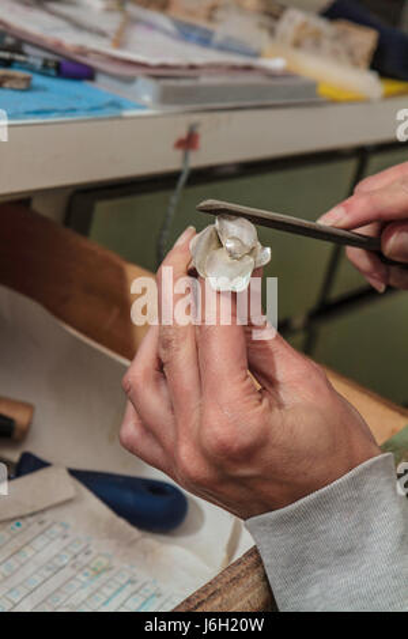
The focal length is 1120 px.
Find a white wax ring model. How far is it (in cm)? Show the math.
Location: (229, 253)
Endpoints: (210, 282), (250, 223)
Size in the image = sqrt((250 - 210)**2 + (282 - 223)**2) = 71 px
True size ~ 3.0 cm
Distance = focal length * true size / size in the image = 1120 * 3.0 / 71 = 47.3 cm
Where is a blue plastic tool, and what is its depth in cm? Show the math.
Location: (125, 495)
Endpoints: (19, 458), (185, 514)
Size in the image = sqrt((185 - 19)**2 + (514 - 458)**2) = 175 px
True size ~ 10.0 cm
Distance = focal length * true size / size in the image = 1120 * 10.0 / 175 = 64.0 cm
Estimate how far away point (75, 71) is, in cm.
74.7
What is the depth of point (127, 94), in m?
0.755
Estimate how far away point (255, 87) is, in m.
0.836
